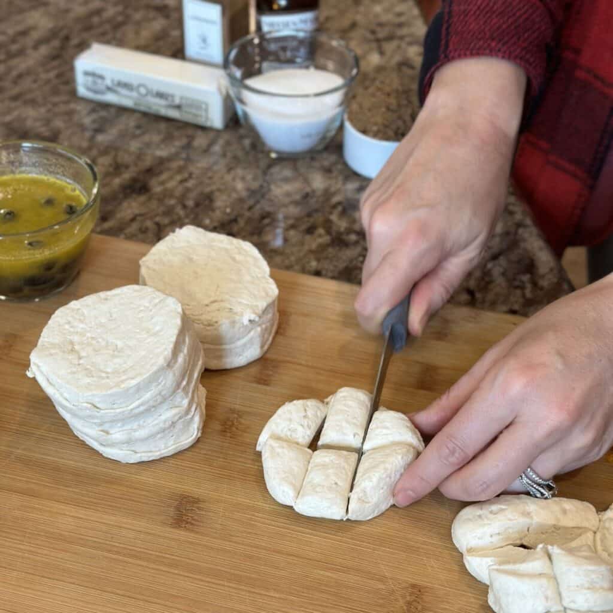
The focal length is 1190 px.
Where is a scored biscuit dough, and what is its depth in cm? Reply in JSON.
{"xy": [338, 442], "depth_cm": 60.6}
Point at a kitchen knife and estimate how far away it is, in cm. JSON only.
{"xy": [390, 348], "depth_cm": 63.4}
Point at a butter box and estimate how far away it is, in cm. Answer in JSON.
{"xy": [154, 84], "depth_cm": 81.7}
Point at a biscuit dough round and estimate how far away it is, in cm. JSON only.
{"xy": [217, 291], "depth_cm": 64.1}
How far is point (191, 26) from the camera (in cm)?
83.6
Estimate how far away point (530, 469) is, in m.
0.578
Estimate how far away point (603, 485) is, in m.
0.609
